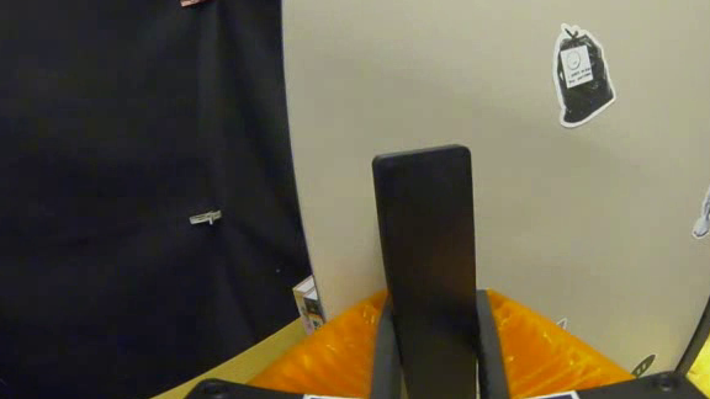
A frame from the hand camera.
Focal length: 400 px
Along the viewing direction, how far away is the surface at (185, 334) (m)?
Around 1.084 m
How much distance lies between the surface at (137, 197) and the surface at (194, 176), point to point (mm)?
Around 193 mm
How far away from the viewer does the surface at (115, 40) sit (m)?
Around 0.845 m
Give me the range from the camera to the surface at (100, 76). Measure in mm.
Around 835 mm
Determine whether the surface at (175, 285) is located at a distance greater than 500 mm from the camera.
Yes
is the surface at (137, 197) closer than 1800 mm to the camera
Yes
